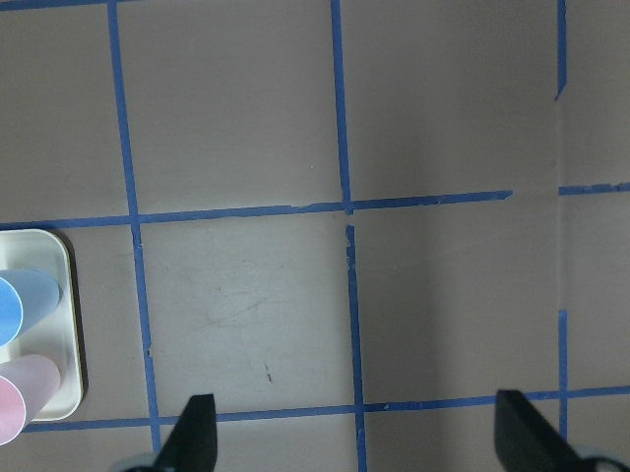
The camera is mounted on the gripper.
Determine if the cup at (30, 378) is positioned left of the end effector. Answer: yes
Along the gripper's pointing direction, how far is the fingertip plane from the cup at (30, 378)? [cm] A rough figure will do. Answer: about 30 cm
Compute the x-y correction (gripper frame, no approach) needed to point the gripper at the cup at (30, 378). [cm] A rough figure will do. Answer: left: 31 cm and down: 12 cm
